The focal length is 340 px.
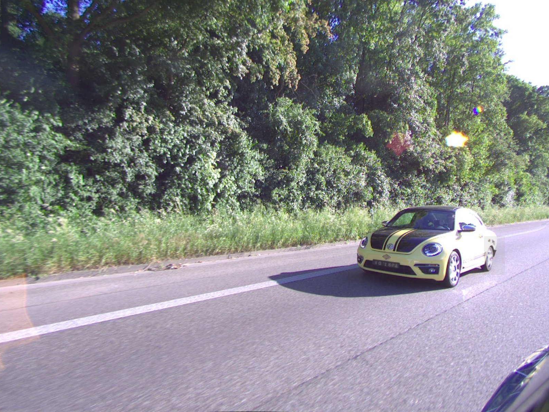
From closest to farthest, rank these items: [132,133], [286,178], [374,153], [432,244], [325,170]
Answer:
1. [432,244]
2. [132,133]
3. [286,178]
4. [325,170]
5. [374,153]

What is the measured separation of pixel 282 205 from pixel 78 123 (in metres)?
8.83

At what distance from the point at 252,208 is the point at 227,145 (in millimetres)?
2810

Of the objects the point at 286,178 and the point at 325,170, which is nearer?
the point at 286,178

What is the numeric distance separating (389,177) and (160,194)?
1430 cm

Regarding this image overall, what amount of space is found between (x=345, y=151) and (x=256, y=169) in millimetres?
9422

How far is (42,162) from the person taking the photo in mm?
9489

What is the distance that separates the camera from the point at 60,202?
9449 mm

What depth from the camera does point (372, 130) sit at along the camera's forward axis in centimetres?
2395

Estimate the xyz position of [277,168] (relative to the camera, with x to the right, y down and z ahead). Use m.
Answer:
(0.12, -1.79, 16.98)

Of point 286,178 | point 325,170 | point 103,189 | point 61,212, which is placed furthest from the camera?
point 325,170

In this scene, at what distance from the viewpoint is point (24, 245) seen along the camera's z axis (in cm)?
639

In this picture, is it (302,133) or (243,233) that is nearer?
(243,233)

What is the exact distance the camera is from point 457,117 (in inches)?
1413

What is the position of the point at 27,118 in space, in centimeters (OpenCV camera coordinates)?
(-629, -213, 822)

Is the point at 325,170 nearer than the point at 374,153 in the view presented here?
Yes

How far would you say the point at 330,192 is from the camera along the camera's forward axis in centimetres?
1773

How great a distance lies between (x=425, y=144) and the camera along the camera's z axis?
23881 mm

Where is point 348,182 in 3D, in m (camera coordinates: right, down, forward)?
(4.01, -1.21, 18.85)

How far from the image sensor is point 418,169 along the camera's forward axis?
26217mm

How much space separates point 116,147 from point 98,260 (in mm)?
4667

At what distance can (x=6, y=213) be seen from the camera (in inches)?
309

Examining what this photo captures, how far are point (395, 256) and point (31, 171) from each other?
9327mm
